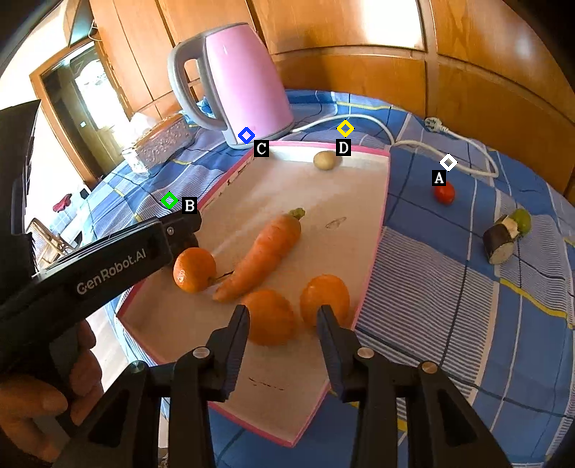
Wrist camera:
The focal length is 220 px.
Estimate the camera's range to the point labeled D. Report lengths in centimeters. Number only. 32.3
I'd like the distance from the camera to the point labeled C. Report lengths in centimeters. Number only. 34.9
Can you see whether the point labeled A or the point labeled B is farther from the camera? point labeled B
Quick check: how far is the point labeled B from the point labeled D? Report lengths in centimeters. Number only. 32.1
